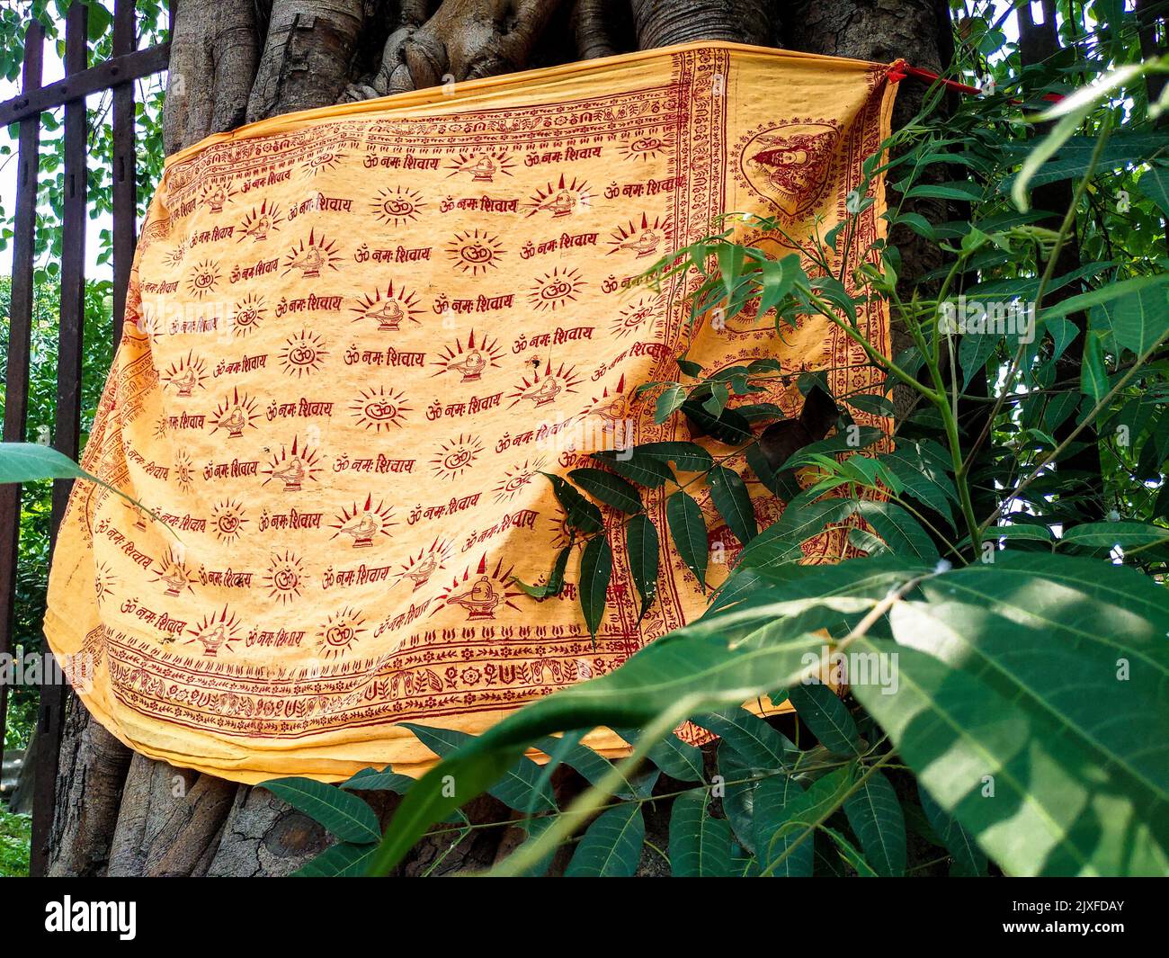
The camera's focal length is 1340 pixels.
Tip to tip, the green leaf at pixel (511, 782) measures about 15 cm.
Along the camera's viewing axis, the yellow cloth is 167 cm out.
Relative to the camera, the green leaf at pixel (511, 782) sits at a depth of 113 cm.
The span of the yellow cloth from edge to edge is 83 cm.
The green leaf at pixel (511, 782) is roughly 4 cm across.
